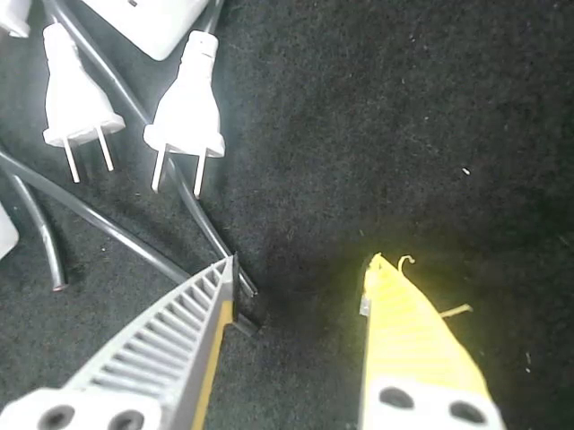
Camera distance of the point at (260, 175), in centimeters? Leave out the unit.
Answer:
13.3
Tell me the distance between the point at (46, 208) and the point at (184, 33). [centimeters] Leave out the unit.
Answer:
8.0
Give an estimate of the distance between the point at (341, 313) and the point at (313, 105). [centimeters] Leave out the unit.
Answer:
6.6
